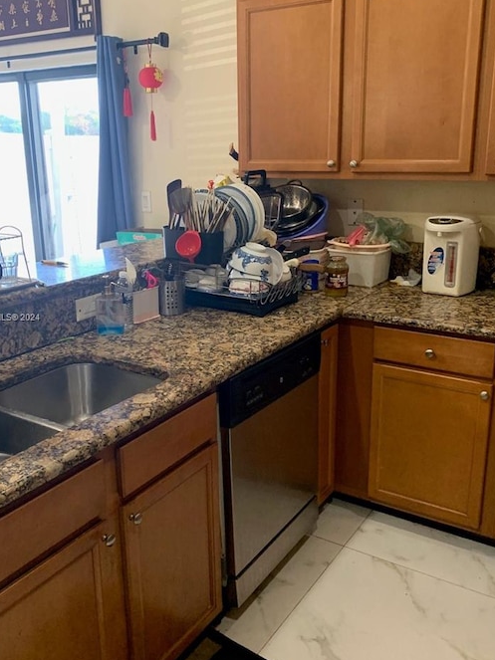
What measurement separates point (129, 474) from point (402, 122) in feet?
5.57

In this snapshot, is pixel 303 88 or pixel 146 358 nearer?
pixel 146 358

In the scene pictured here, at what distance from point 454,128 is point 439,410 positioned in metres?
1.05

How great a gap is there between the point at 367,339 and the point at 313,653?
1.10 meters

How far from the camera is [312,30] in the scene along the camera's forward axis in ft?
8.05

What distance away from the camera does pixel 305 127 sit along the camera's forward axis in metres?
2.57

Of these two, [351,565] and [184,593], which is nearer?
[184,593]

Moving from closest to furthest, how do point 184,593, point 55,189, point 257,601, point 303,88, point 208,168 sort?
point 184,593 → point 257,601 → point 303,88 → point 208,168 → point 55,189

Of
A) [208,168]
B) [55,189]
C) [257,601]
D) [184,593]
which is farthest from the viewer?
[55,189]

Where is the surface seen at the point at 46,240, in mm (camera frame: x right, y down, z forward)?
(-1429, -637, 4299)

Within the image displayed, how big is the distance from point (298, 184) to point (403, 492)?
1443 millimetres

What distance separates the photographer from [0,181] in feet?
14.5

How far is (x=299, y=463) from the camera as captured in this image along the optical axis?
7.41 feet

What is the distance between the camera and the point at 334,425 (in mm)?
2532

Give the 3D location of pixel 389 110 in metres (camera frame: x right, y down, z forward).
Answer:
(0.55, -0.86, 2.38)

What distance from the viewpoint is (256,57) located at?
260 cm

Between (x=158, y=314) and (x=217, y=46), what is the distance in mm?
1614

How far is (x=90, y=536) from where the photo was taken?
4.60 feet

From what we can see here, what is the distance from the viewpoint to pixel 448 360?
7.30 ft

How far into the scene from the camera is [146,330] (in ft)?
7.01

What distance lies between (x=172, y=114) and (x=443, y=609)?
8.84ft

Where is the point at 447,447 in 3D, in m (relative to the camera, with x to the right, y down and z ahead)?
(0.75, 0.44, 2.32)
